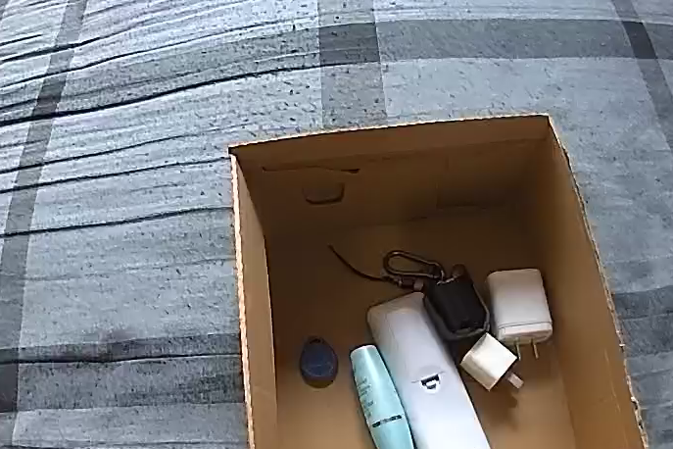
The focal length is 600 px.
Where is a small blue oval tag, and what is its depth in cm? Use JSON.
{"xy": [318, 363], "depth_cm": 43.2}
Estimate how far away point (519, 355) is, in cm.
42.3
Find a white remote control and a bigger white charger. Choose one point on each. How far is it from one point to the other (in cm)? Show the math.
White remote control: at (433, 397), depth ≈ 40.5 cm
Bigger white charger: at (519, 302), depth ≈ 42.2 cm
Gap in the image plane ≈ 9.2 cm
Depth gap = 42.2 - 40.5 = 1.7 cm
Straight-line distance = sqrt(gap in the image plane^2 + depth gap^2) = sqrt(9.2^2 + 1.7^2) = 9.4 cm
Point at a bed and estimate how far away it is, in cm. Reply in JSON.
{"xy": [152, 49], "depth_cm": 56.7}
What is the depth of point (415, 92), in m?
0.523
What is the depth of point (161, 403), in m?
0.429
